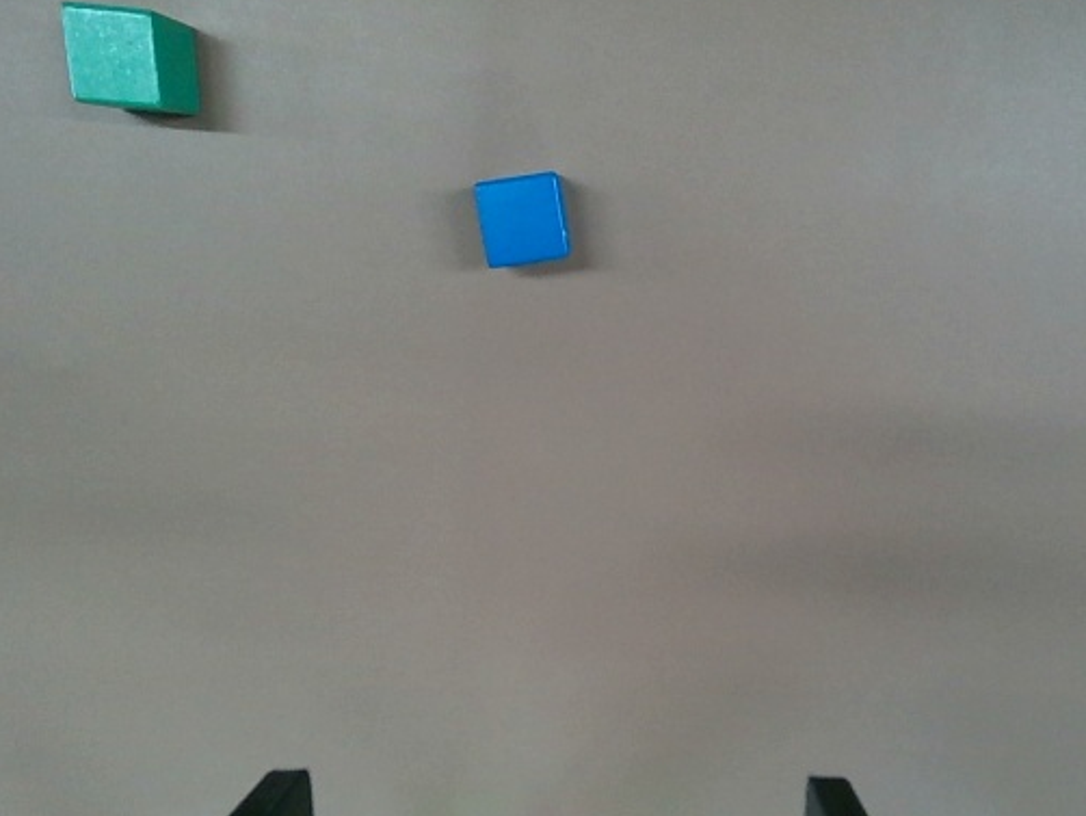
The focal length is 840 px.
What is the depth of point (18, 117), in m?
0.510
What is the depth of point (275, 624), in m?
0.632
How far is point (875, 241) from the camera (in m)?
0.555
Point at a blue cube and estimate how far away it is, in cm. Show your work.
Pixel: (522, 221)
Edge pixels: (517, 175), (529, 267)
Apparent size = sqrt((529 - 517)^2 + (267 - 175)^2) = 93 px
True size: about 5.3 cm
Depth = focal length * true size / apparent size = 840 * 5.3 / 93 = 47.9 cm
